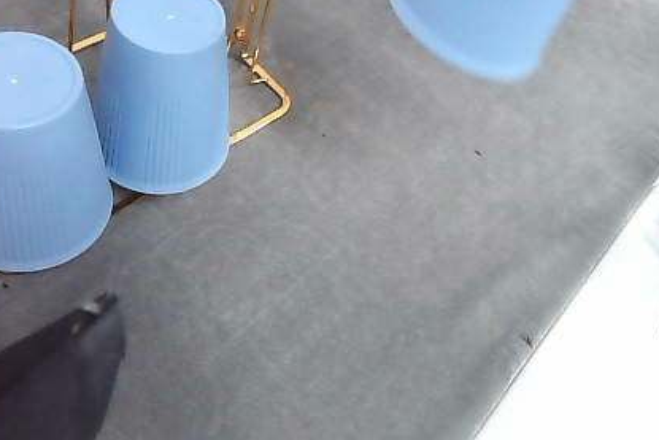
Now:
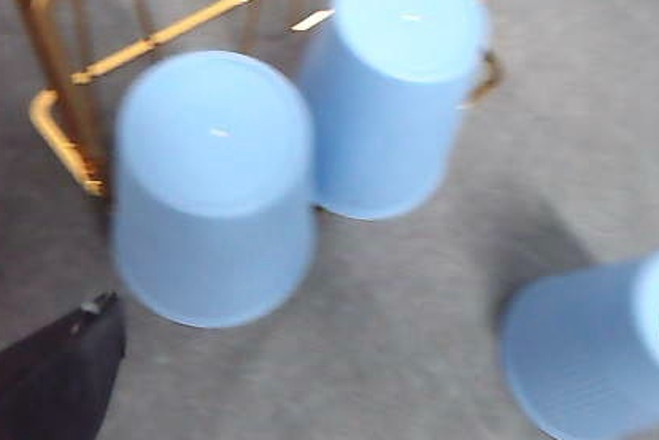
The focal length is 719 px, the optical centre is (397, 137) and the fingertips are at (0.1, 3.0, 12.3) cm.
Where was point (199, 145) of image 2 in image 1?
out of view
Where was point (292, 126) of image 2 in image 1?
[71, 78]
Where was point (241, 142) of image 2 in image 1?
[29, 84]
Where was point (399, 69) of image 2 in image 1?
[162, 46]
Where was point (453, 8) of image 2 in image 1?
[205, 11]
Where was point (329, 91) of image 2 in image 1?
[114, 79]
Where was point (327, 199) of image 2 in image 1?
[119, 173]
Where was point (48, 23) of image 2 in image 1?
out of view
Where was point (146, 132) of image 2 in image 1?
out of view
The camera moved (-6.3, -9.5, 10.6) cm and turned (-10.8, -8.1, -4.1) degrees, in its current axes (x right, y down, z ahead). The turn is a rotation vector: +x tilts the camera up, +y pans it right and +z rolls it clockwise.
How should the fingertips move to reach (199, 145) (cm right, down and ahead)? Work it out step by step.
Match in image 1: out of view, so can't triangulate
Estimated depth ≈ 21.9 cm
Right of the camera = (x − centre x) × depth / focal length = (199 − 397) × 21.9 / 719 = -6.0 cm
Down from the camera = (y − centre y) × depth / focal length = (145 − 137) × 21.9 / 719 = 0.2 cm
From the fingertips = (right, down, depth) − fingertips = (-6.0, 0.2, 21.9) − (0.1, 3.0, 12.3) = (-6.1, -2.8, 9.6) cm
Between the fingers? no
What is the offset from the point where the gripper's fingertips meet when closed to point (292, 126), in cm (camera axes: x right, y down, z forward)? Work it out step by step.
Match in image 1: (71, 78)
Lens distortion: small
Corrected for the turn = (71, 78) rotated by (10.8, 8.1, 4.1) degrees = (187, -75)
Parallax in y = -75 − 126 = -201 px
Pixels from centre = -75 − 137 = -212 px
Depth = (focal length × move down − pixels from centre × move ahead) / parallax = (719 × (-9.5) − (-212) × 10.6) / (-201) = (-6830.5 − (-2247.2)) / (-201) = -4583.3 / (-201) = 22.8 cm
Right of the camera = (x − centre x) × depth / focal length = (292 − 397) × 22.8 / 719 = -3.3 cm
Down from the camera = (y − centre y) × depth / focal length = (126 − 137) × 22.8 / 719 = -0.3 cm
From the fingertips = (right, down, depth) − fingertips = (-3.3, -0.3, 22.8) − (0.1, 3.0, 12.3) = (-3.4, -3.3, 10.5) cm
Between the fingers? no
